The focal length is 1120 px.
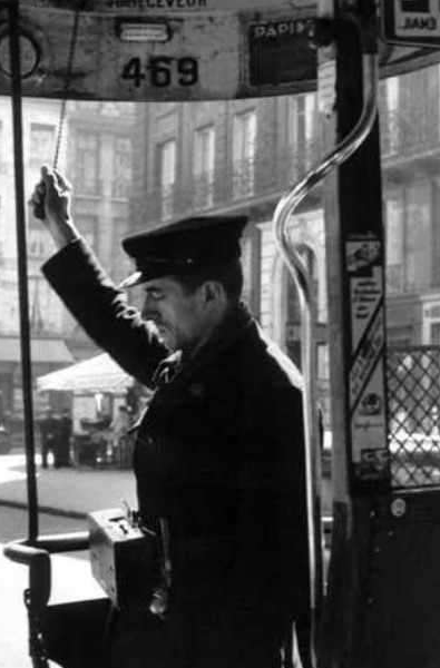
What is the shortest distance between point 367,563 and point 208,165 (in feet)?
71.2

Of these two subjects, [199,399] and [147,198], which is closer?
[199,399]

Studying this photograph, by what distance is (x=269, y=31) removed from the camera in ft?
12.8

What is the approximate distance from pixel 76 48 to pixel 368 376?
2.33 m

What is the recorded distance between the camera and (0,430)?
38.1 metres

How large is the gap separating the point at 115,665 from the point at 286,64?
2.12m

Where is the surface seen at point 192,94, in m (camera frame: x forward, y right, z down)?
(3.99, -0.10, -0.86)

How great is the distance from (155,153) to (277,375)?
23654 millimetres

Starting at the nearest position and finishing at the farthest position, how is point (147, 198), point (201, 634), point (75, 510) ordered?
point (201, 634) → point (75, 510) → point (147, 198)

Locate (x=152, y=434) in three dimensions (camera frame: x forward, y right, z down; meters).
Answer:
(2.65, -0.16, 0.24)

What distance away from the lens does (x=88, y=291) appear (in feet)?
11.2

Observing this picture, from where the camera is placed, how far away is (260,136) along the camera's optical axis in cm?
1960

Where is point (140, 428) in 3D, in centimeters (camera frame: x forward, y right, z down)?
(271, -19, 23)

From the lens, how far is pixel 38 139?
41.6 m

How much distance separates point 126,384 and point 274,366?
2644cm

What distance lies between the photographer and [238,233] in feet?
9.46

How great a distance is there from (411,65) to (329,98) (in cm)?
178

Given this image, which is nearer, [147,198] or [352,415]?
[352,415]

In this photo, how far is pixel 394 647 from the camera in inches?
76.9

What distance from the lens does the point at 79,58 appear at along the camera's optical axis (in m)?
3.91

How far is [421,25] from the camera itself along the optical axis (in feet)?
6.85

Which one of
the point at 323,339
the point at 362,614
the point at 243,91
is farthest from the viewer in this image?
the point at 243,91

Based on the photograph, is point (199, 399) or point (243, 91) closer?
point (199, 399)
